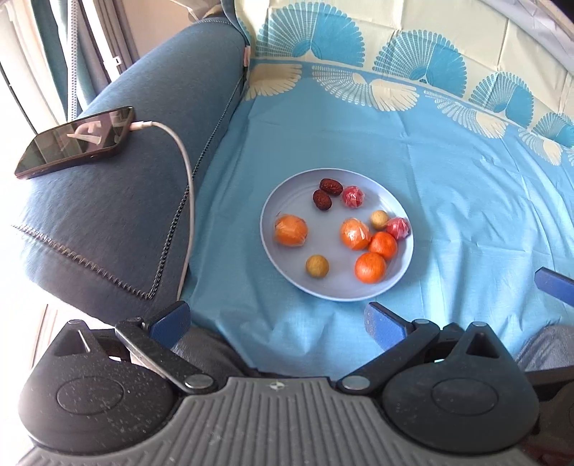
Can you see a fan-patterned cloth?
Yes.
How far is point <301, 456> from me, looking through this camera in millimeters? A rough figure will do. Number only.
38
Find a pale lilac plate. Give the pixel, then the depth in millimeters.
<287, 204>, 358 mm
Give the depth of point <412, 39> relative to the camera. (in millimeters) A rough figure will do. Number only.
455
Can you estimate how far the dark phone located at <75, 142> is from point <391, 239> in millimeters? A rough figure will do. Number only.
389
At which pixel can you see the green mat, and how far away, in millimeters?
No green mat in this image.
